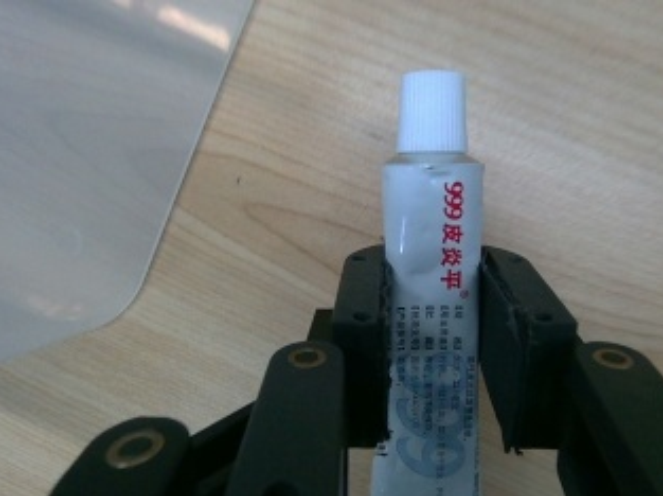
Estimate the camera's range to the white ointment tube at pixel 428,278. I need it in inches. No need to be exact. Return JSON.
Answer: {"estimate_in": 4}
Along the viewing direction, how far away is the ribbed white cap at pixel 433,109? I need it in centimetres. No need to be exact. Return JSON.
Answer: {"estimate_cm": 9}
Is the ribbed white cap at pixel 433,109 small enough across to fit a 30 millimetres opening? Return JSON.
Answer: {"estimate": true}
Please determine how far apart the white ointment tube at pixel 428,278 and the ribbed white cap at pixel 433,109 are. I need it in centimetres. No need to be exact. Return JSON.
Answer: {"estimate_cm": 3}
